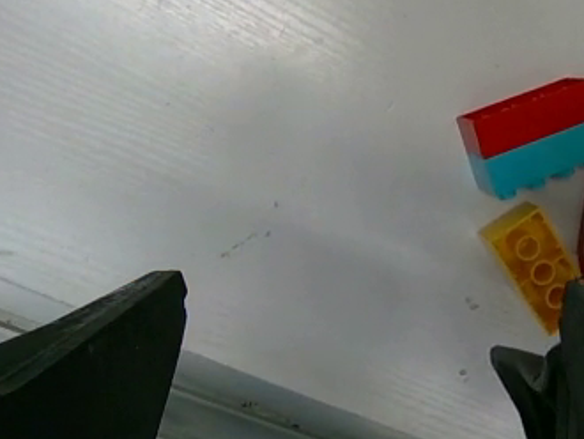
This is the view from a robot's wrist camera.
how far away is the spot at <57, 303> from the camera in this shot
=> 36.6 centimetres
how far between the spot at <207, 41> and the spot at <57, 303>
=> 15.0 centimetres
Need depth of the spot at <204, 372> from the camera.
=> 37.9 centimetres
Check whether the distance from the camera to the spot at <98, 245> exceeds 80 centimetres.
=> No
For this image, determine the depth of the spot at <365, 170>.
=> 35.5 centimetres
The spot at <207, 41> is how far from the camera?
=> 34.1 centimetres
